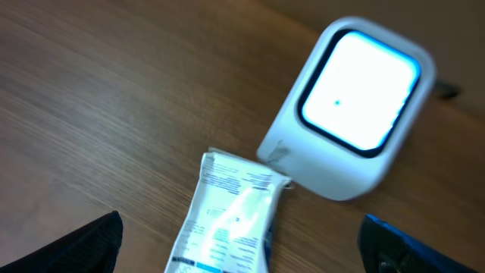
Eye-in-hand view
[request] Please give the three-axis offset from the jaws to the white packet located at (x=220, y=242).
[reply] left: 0.7 inches, then down: 3.5 inches, then forward: 2.9 inches
